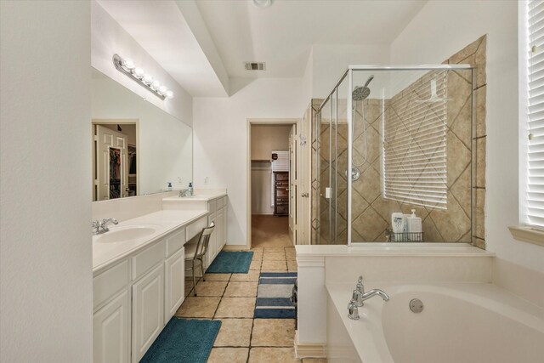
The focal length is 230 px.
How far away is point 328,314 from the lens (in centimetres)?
146

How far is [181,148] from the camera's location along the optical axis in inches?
132

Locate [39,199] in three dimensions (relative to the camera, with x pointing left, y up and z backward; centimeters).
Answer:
(58, -4, -59)

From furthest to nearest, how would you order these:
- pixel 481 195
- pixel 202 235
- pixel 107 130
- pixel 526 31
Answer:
1. pixel 202 235
2. pixel 107 130
3. pixel 481 195
4. pixel 526 31

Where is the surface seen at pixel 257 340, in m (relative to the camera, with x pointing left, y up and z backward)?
(0.10, -1.15, -1.71)

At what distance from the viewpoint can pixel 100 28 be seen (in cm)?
168

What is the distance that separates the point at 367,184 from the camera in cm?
203

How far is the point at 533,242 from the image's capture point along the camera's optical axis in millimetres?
1215

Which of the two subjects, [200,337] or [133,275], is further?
[200,337]

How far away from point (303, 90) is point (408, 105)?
1.71m

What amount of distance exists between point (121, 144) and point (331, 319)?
81.6 inches

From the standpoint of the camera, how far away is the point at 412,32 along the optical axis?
2.32 metres

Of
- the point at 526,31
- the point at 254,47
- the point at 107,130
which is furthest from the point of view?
the point at 254,47

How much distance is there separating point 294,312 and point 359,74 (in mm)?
2050

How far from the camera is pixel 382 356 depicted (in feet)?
2.96

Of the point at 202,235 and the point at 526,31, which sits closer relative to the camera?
the point at 526,31

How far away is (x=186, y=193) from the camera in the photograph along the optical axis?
345 cm

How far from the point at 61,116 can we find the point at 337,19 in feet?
8.23

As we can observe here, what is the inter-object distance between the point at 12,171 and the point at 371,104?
230 centimetres

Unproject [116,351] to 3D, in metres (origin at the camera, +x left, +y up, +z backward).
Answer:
(0.79, -0.86, -1.19)

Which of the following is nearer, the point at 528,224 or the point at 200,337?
the point at 528,224

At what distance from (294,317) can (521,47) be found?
2.32 metres

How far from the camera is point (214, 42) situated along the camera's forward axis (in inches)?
105
